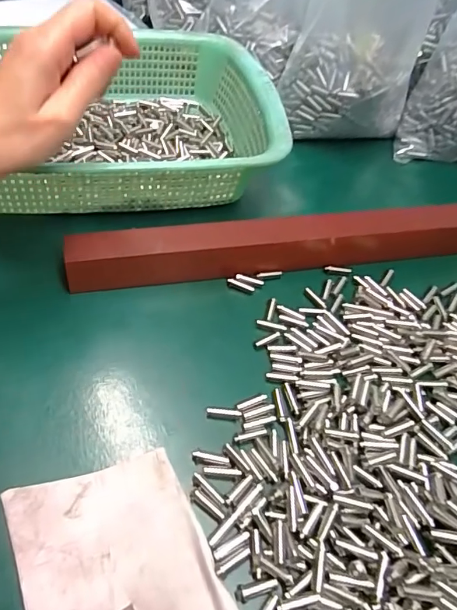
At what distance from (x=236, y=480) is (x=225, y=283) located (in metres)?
0.14

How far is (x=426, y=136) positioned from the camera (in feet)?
1.58

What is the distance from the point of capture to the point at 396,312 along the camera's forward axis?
36.4 centimetres

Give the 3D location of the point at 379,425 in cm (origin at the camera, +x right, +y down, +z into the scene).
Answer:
(9.0, 7.0, 30.8)

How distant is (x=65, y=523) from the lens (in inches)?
9.67

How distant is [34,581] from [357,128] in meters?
0.46

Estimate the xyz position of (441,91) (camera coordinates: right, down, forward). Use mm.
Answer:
(208, -215, 455)

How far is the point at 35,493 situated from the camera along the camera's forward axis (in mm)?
250

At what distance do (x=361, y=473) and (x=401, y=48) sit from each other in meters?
0.39

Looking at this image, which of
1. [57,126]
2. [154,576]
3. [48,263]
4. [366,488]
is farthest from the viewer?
[48,263]

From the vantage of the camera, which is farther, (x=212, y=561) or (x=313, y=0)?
(x=313, y=0)

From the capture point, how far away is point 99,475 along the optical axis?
0.26 m

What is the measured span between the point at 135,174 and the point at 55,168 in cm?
6.1

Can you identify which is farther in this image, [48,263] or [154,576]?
[48,263]

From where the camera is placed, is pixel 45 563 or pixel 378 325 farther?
pixel 378 325

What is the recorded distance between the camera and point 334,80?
43.1 cm

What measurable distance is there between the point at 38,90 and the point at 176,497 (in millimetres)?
230

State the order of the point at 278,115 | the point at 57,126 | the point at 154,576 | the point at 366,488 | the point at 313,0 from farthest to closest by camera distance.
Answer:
the point at 313,0 > the point at 278,115 > the point at 366,488 > the point at 154,576 > the point at 57,126

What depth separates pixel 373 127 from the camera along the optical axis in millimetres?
474

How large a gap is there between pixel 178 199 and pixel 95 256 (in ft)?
0.33

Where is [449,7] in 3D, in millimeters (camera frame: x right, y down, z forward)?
(227, -311, 465)

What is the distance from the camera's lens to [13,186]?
12.39 inches

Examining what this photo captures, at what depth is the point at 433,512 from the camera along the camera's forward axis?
0.28 metres
